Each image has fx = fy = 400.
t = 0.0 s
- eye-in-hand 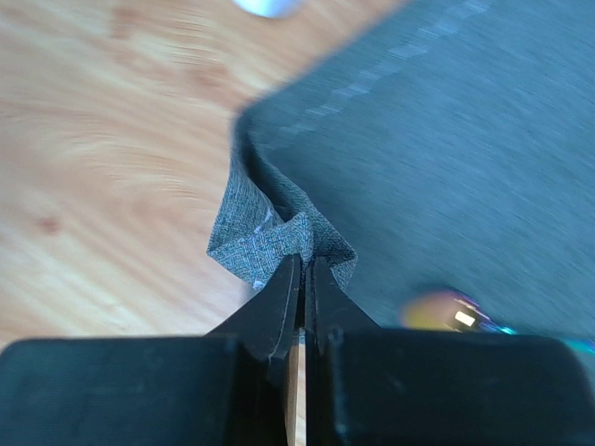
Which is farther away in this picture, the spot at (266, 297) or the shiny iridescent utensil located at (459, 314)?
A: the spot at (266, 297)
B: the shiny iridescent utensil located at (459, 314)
B

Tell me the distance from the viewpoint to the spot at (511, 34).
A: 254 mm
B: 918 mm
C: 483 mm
A

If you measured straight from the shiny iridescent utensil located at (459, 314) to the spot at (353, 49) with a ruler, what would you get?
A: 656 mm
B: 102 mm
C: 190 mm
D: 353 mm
C

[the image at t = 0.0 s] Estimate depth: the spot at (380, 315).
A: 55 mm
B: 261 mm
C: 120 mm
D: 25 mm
B

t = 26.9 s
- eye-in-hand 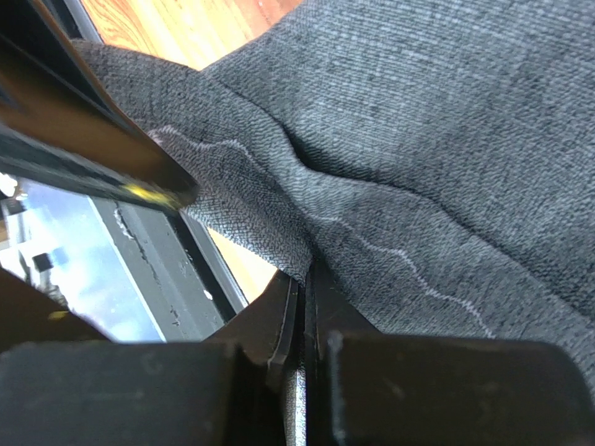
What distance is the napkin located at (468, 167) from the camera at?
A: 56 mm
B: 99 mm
B

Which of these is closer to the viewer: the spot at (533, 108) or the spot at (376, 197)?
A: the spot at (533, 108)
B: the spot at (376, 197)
A

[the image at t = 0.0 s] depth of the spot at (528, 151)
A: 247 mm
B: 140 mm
A

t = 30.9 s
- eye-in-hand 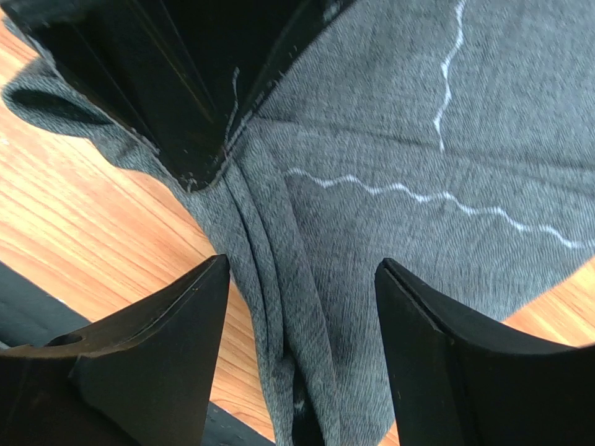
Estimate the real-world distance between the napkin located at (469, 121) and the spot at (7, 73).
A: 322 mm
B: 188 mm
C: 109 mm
B

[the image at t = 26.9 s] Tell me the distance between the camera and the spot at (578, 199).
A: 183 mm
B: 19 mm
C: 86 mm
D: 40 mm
C

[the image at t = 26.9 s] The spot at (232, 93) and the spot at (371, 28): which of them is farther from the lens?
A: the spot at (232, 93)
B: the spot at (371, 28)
A

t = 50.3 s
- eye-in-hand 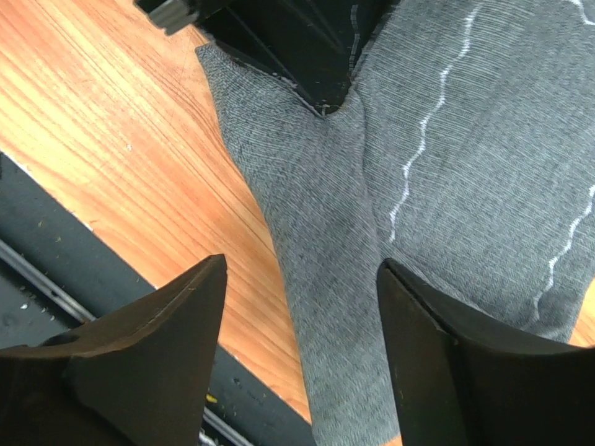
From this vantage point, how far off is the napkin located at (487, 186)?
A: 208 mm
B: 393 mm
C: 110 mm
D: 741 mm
A

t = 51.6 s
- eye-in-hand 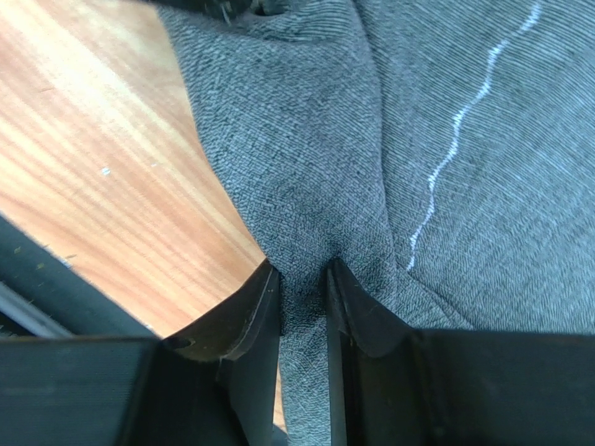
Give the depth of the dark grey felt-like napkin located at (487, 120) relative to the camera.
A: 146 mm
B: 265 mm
A

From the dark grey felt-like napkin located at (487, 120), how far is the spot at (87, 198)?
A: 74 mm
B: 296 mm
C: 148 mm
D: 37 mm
C

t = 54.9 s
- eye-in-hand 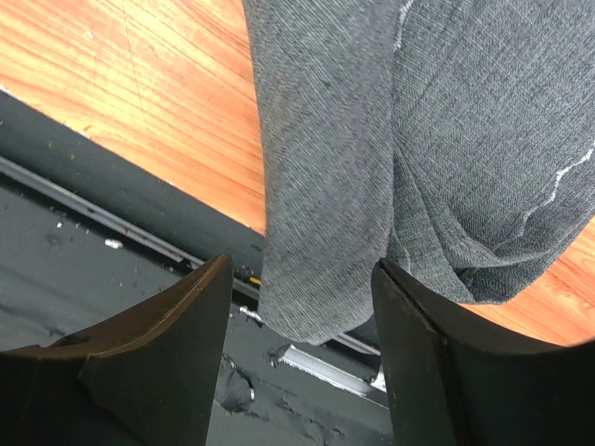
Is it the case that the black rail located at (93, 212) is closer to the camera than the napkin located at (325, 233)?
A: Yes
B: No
B

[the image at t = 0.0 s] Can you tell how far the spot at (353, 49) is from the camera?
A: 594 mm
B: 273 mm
B

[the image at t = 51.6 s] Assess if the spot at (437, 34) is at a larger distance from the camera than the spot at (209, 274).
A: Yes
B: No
B

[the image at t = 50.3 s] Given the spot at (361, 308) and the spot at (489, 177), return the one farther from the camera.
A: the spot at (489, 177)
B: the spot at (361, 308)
A

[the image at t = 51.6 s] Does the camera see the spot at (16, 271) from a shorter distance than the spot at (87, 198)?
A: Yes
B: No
B

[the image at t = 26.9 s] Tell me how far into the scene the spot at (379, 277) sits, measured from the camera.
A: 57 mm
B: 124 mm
B

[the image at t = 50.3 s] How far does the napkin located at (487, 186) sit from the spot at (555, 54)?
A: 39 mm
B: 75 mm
B

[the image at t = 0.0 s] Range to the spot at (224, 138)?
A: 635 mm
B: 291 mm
B

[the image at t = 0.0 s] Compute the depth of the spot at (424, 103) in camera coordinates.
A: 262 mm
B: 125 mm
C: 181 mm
A

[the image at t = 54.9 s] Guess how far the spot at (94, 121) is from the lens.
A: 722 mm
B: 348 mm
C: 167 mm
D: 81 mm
C

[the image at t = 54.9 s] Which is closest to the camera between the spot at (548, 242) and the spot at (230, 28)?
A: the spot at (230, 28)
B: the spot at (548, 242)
A

